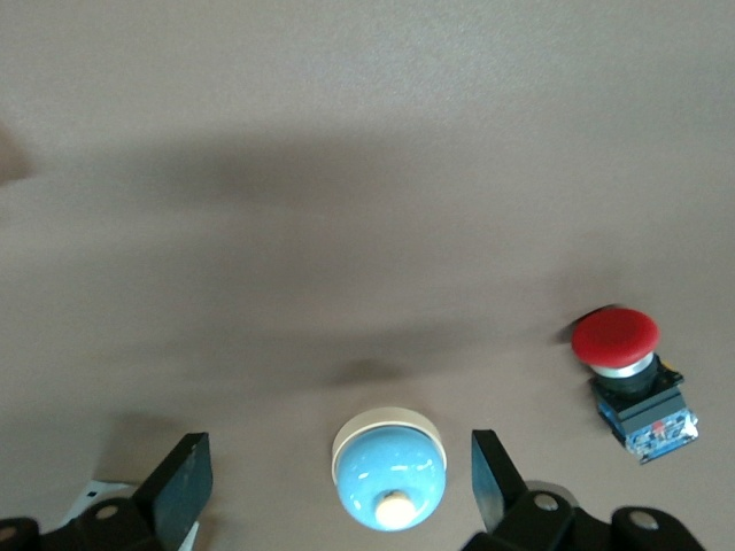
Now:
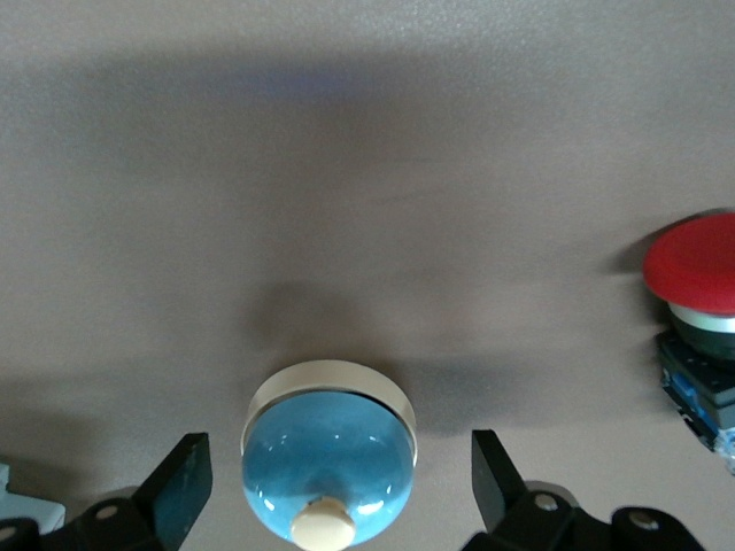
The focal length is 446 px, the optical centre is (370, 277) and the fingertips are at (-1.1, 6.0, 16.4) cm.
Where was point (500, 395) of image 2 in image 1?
[496, 423]
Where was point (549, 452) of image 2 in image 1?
[532, 461]
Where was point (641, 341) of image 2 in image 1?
[580, 384]
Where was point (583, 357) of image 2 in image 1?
[546, 396]
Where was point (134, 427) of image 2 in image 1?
[255, 462]
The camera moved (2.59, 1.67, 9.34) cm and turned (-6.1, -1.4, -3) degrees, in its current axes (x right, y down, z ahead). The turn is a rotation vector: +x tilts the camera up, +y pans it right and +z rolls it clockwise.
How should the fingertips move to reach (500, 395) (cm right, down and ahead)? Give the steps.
In image 1: (496, 423)
Lens distortion: small, but there's too little parallax to triangulate reliably
Depth ~ 16.1 cm
Right of the camera = (x - centre x) * depth / focal length = (500 - 370) * 16.1 / 446 = 4.7 cm
Down from the camera = (y - centre y) * depth / focal length = (395 - 277) * 16.1 / 446 = 4.3 cm
Offset = (right, down, depth) - fingertips = (4.7, 4.3, 16.1) - (-1.1, 6.0, 16.4) = (5.8, -1.7, -0.3) cm
Between the fingers? no
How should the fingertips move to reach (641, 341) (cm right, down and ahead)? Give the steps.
In image 1: (580, 384)
Lens distortion: small
Without the rotation = (580, 384) rotated by (6.1, 1.4, 3) degrees = (584, 347)
Shift in x = 584 - 641 = -57 px
Pixels from centre = 584 - 370 = 214 px
Depth = (focal length * move right - pixels from centre * move ahead) / shift = (446 * 2.59 - 214 * 9.34) / (-57) = (1155.14 - 1998.76) / (-57) = -843.62 / (-57) = 14.8 cm
Right of the camera = (x - centre x) * depth / focal length = (641 - 370) * 14.8 / 446 = 9.0 cm
Down from the camera = (y - centre y) * depth / focal length = (341 - 277) * 14.8 / 446 = 2.1 cm
Offset = (right, down, depth) - fingertips = (9.0, 2.1, 14.8) - (-1.1, 6.0, 16.4) = (10.1, -3.9, -1.6) cm
Between the fingers? no
